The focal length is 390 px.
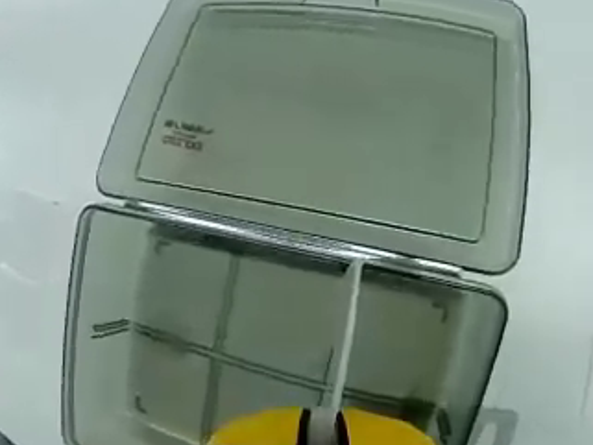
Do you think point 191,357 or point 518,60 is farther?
point 191,357

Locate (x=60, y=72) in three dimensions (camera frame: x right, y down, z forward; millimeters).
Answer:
(-162, -103, 217)

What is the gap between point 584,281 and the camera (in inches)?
5.47

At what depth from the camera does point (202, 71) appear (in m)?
0.163

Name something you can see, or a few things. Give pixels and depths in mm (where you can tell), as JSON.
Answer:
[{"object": "clear box", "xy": [102, 340]}, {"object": "hinged lid", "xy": [324, 119], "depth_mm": 152}]

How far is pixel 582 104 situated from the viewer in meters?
0.145

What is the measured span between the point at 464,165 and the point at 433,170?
0.040ft

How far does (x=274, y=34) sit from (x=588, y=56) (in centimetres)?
16.0

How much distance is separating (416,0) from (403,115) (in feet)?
0.178

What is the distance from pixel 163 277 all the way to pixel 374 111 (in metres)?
0.123

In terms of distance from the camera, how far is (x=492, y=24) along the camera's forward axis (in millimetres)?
133

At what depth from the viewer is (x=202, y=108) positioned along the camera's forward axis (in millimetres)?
160

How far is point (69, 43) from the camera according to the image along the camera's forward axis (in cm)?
21.8

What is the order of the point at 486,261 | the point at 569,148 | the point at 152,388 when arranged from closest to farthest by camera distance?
1. the point at 486,261
2. the point at 569,148
3. the point at 152,388

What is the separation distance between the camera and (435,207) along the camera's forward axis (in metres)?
0.133

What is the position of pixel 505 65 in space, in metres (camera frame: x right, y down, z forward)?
(0.084, -0.064, 0.132)

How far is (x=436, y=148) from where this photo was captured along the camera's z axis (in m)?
0.140

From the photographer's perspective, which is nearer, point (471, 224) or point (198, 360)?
point (471, 224)
